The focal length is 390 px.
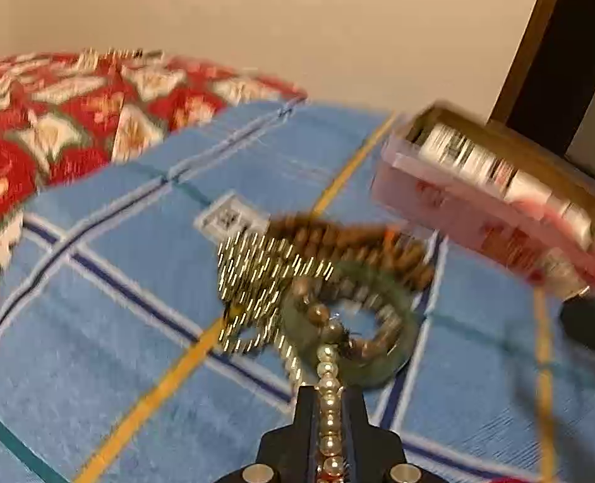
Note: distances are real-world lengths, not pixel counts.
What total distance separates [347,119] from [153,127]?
0.569 ft

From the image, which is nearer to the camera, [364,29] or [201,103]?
[201,103]

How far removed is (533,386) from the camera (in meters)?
0.159

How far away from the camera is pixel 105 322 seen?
0.448 ft

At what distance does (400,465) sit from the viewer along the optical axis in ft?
0.238

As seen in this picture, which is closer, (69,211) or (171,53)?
(69,211)

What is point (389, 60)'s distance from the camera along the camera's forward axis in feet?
3.980

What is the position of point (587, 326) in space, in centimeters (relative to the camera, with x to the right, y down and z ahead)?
(10.2, 2.6, 10.7)

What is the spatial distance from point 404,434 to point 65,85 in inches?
18.68

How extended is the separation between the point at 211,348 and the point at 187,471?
0.051 m

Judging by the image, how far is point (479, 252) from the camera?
0.237 m

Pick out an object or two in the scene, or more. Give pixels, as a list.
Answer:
- pearl bead string (329,430)

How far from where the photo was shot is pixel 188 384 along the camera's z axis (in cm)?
13.0

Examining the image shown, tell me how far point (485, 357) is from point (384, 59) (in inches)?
49.90

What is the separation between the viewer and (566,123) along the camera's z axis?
233.1cm

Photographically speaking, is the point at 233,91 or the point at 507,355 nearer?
the point at 507,355

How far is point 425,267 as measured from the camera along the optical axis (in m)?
0.208

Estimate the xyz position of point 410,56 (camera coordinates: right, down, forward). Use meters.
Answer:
(0.367, -0.644, 1.180)
